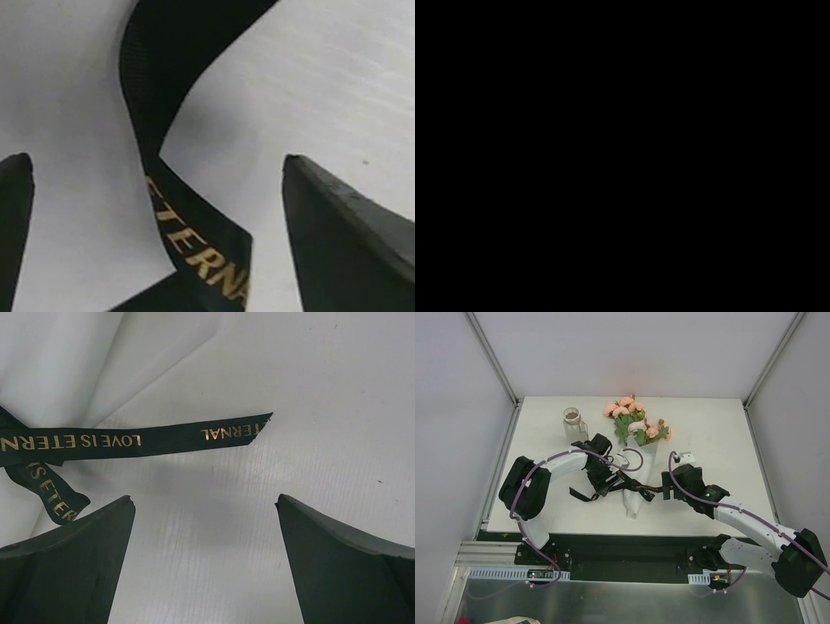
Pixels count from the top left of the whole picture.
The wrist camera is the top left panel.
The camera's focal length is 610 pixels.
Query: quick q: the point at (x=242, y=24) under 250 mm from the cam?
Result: yes
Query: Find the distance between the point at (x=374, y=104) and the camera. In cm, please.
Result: approximately 16.6 cm
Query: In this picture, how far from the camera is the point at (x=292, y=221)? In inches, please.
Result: approximately 5.6 in
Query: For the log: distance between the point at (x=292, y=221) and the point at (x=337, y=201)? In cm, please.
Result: approximately 3.2 cm
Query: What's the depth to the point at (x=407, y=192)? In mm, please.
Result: approximately 192 mm
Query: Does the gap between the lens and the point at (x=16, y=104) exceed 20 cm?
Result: no
